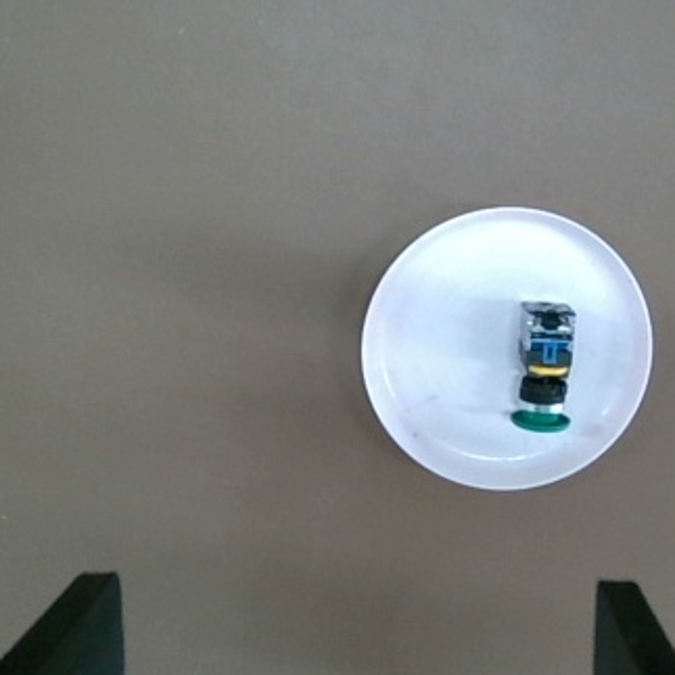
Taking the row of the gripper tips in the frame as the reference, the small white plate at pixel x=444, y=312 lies above it.
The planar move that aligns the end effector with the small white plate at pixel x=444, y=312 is 1.2 inches right and 0.5 inches up.
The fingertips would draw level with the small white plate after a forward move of 14.4 inches.
